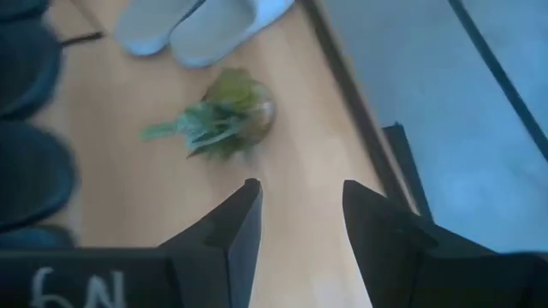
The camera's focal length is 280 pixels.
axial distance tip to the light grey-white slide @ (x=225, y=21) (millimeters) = 400
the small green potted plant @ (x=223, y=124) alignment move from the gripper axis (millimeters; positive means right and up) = (-69, -28)
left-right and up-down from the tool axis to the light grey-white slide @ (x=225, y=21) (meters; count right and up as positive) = (-0.088, 0.097)
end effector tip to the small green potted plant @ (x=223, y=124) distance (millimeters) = 234
